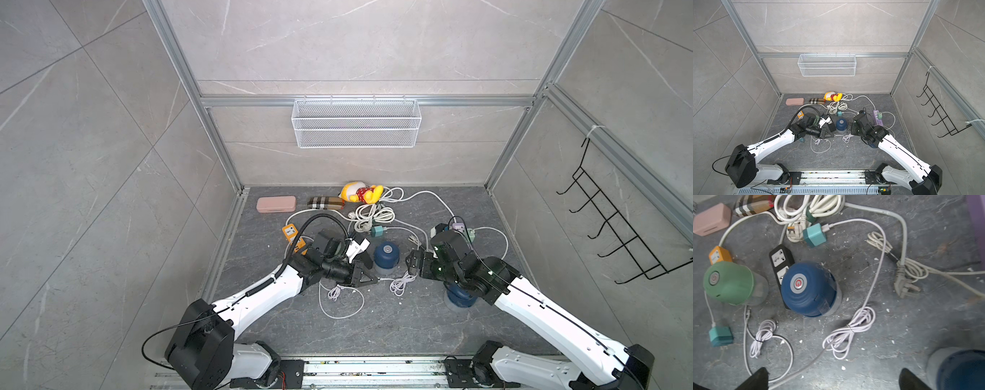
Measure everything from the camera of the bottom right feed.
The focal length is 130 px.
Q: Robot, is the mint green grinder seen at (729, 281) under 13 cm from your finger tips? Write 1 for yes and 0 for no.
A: 0
